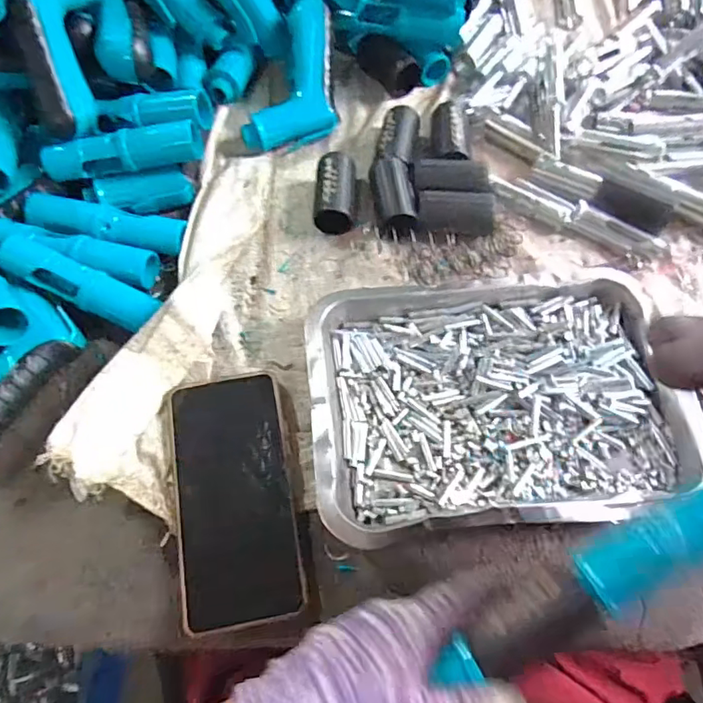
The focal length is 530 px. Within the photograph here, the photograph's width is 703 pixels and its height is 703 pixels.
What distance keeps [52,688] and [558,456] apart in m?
0.750

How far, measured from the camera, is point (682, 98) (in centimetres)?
47.6

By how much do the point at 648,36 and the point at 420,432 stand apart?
0.473 metres

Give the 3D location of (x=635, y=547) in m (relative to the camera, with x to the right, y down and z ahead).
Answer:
(0.176, 0.121, 0.316)

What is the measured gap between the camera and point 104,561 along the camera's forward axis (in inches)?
13.55

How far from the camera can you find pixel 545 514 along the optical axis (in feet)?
1.027

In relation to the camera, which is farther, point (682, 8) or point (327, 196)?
point (682, 8)

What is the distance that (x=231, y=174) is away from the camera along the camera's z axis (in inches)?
18.57

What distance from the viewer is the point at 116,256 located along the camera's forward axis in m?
0.415

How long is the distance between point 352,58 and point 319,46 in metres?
0.074

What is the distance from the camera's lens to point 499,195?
17.70 inches

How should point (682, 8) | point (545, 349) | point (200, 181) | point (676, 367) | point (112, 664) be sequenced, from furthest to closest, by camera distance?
1. point (112, 664)
2. point (682, 8)
3. point (200, 181)
4. point (545, 349)
5. point (676, 367)

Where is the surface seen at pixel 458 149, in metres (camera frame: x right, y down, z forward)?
(0.091, -0.172, 0.450)

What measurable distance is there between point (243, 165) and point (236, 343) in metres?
0.176

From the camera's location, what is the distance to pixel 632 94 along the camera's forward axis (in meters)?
0.484

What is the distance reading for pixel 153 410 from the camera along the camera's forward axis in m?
0.374

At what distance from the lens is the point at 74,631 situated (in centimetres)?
32.4

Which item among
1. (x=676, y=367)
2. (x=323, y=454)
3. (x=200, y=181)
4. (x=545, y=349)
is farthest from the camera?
(x=200, y=181)

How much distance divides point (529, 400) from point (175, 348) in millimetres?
249

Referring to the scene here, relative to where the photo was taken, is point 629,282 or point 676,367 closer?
point 676,367

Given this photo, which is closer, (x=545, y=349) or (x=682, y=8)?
(x=545, y=349)

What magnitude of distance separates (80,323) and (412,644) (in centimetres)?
33.6

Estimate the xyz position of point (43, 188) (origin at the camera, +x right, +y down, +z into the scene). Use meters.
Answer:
(-0.255, -0.135, 0.450)
